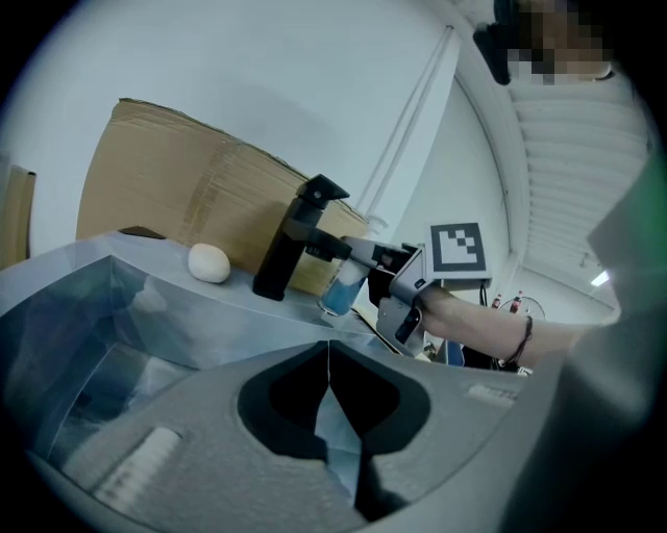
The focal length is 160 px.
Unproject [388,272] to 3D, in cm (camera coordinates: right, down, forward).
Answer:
(6.6, 0.8, 17.8)

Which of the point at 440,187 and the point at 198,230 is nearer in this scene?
the point at 198,230

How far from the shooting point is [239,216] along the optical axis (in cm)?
23.3

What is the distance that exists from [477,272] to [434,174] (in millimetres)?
871

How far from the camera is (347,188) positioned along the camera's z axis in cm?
33.2

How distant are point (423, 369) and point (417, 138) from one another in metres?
0.52

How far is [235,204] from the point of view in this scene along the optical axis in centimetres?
22.5

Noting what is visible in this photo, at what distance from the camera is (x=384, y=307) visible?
18.0cm

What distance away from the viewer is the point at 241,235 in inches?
9.56

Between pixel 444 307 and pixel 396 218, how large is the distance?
0.952 feet

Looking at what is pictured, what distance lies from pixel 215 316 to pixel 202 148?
0.26m

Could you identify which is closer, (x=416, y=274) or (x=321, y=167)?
(x=416, y=274)

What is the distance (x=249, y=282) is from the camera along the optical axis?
227 millimetres

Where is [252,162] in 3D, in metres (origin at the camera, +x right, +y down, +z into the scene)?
(-0.129, -0.169, 0.215)

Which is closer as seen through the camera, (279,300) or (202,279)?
(202,279)

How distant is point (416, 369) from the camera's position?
0.07 m

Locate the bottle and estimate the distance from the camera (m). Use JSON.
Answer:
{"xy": [341, 289], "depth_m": 0.221}

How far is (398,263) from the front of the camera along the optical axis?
0.564 ft
